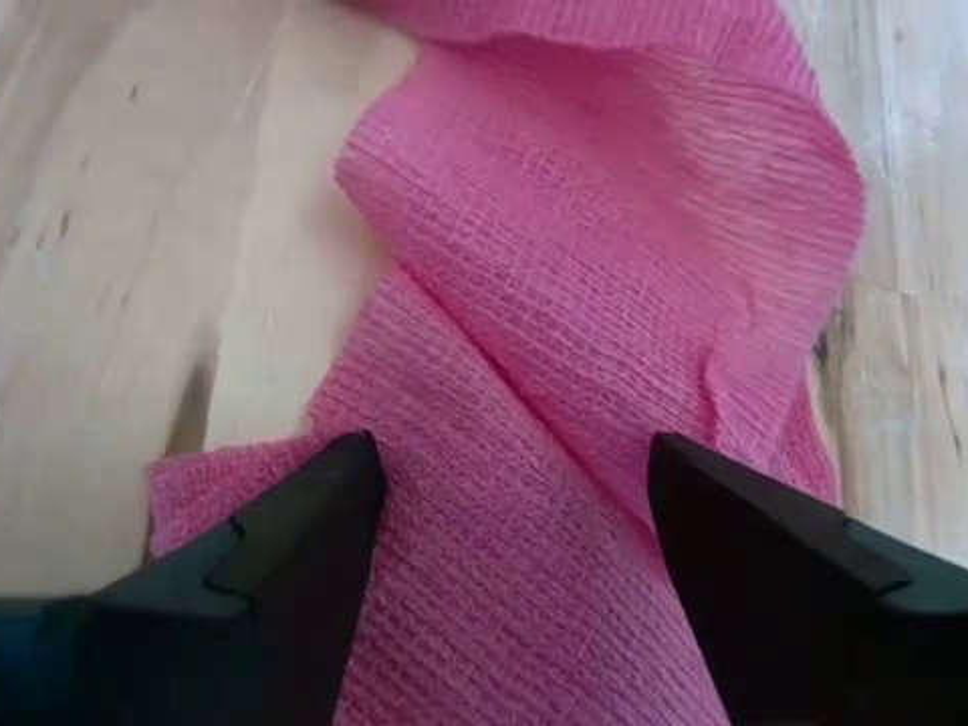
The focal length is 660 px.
Query: How far forward along the gripper's pointing direction does the long pink fabric bandage sit relative to the gripper's fingertips (cm)? Roughly is fine.
Result: 3 centimetres
Query: For alignment with the long pink fabric bandage, how should the TCP move across and up or down in its own frame (cm)? Roughly is fine.
Result: right by 2 centimetres / up by 4 centimetres
